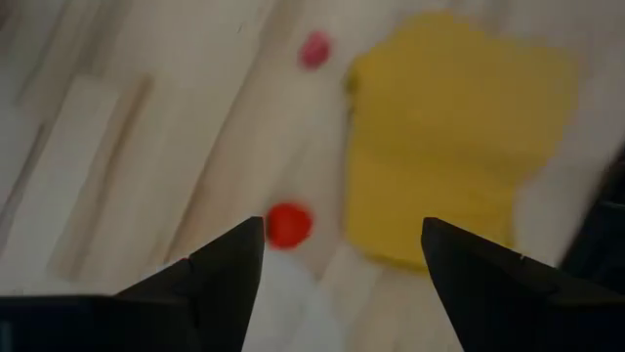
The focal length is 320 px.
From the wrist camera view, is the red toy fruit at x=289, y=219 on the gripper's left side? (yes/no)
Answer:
yes
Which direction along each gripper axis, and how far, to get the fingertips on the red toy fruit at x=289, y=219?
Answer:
left: 3.1cm / down: 6.5cm / forward: 13.8cm
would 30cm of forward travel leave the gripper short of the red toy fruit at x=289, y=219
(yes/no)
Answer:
no
